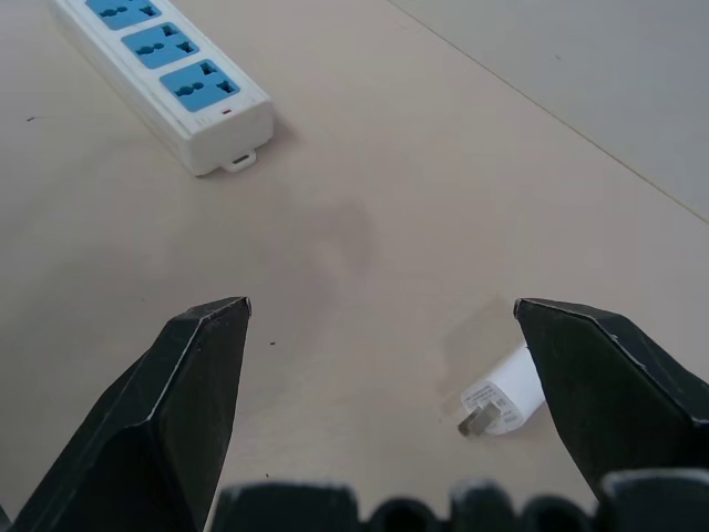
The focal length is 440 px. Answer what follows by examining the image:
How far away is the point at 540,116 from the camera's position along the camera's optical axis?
347mm

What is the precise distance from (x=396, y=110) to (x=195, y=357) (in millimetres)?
285

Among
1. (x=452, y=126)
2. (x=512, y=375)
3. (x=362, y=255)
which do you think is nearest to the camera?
(x=512, y=375)

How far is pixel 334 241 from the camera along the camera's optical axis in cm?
25.2

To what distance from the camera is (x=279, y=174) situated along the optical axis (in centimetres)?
26.9

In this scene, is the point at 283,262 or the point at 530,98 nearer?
the point at 283,262

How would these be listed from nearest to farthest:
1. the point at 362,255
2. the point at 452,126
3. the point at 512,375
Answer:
the point at 512,375
the point at 362,255
the point at 452,126

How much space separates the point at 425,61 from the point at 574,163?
14.2cm

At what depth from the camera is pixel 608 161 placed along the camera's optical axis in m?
0.34

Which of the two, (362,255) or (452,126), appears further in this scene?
(452,126)

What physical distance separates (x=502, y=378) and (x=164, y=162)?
219 mm

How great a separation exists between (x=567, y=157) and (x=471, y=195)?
0.10 meters

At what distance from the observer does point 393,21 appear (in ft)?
1.22

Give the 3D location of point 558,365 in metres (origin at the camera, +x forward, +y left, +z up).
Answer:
(0.086, -0.041, -0.020)

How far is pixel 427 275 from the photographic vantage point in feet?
0.83

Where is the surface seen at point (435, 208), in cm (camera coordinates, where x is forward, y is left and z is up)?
(27.9, -5.6, 3.6)

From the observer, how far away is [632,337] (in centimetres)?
7.1

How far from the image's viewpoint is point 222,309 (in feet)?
0.29

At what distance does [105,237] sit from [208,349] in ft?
0.60

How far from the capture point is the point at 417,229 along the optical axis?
0.27 meters

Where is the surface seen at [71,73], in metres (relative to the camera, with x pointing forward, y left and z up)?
(0.277, 0.178, 0.123)

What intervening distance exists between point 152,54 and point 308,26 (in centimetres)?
14.3

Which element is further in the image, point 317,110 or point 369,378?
point 317,110
